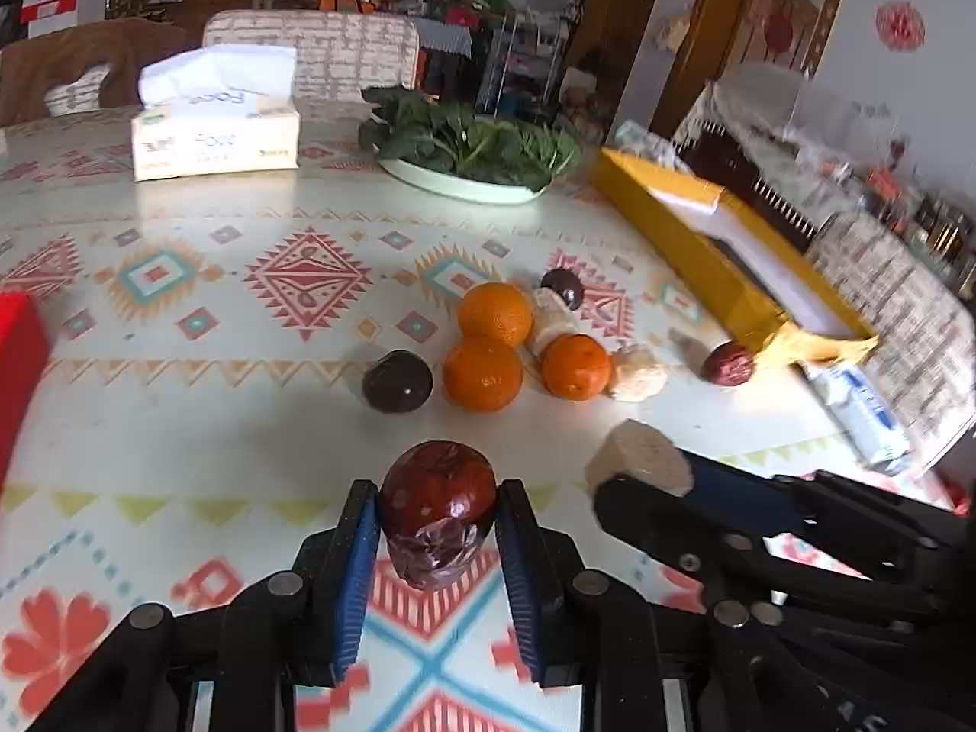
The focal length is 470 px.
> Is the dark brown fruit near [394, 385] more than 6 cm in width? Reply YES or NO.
NO.
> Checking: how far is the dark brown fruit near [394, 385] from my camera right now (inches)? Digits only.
7.2
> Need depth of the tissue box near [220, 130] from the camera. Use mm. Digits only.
302
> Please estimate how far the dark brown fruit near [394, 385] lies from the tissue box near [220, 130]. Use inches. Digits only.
10.7
